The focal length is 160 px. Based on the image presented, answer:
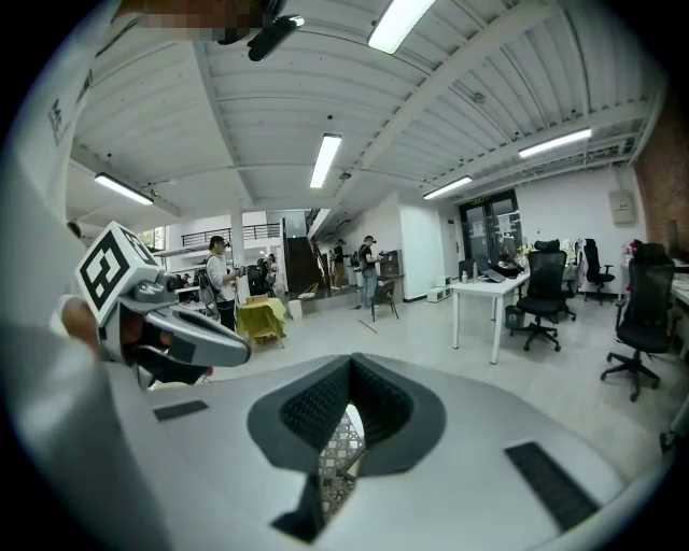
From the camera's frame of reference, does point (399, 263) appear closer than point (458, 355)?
No

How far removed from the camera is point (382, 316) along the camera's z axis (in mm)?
3095

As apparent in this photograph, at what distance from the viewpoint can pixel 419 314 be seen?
115.77 inches

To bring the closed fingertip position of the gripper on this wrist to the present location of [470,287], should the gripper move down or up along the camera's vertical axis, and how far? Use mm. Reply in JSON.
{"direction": "down", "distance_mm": 90}

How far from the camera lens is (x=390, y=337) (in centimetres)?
223.6

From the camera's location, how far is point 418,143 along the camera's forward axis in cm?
206.7

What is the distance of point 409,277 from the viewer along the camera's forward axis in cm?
378.9

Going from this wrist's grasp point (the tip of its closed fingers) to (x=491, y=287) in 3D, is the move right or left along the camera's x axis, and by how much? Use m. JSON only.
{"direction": "right", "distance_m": 1.389}

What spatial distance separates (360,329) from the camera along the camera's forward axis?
263.0 cm

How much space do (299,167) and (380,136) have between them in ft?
4.41

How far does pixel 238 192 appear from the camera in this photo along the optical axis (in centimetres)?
267.0

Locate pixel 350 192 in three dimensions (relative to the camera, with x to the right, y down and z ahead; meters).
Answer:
(0.048, -1.957, 3.653)

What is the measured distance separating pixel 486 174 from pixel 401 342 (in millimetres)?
4019

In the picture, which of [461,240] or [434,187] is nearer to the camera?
[434,187]

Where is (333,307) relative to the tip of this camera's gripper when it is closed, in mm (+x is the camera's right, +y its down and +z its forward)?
(-382, 803, 3995)

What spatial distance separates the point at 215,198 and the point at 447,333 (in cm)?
500.2

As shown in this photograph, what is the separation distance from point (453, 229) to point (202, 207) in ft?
22.75

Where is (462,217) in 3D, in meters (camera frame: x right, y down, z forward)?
(3.717, -1.829, 4.539)

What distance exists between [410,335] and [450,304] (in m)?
1.69

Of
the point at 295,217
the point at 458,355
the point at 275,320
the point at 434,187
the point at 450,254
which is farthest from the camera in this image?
the point at 295,217

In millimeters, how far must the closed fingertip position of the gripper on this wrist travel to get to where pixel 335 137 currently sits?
2008

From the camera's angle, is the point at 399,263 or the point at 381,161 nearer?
the point at 381,161

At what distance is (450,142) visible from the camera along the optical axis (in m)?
1.96

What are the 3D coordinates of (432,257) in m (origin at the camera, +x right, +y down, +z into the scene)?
(2.240, -0.431, 4.068)

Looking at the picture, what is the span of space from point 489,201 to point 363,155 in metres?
4.02

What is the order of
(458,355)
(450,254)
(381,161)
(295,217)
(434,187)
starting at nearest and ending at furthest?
(458,355) → (381,161) → (434,187) → (450,254) → (295,217)

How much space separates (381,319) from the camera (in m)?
3.00
